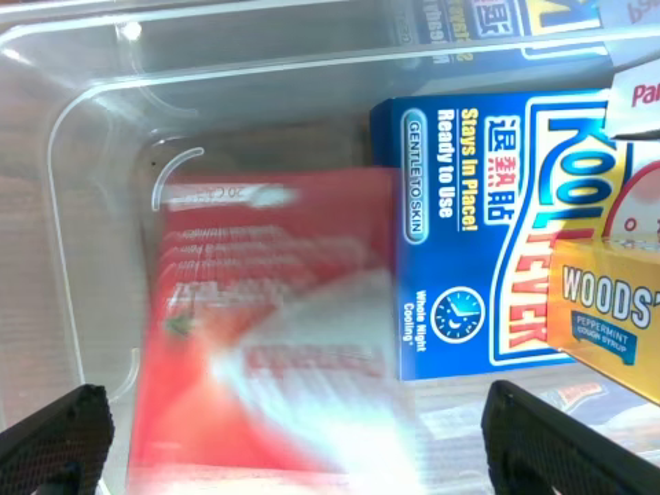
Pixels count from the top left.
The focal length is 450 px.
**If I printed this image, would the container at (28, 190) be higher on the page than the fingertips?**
yes

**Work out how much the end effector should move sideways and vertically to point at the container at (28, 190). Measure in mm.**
102 to the left, 16 up

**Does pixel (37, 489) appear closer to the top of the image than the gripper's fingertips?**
no

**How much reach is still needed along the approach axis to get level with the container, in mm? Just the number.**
97

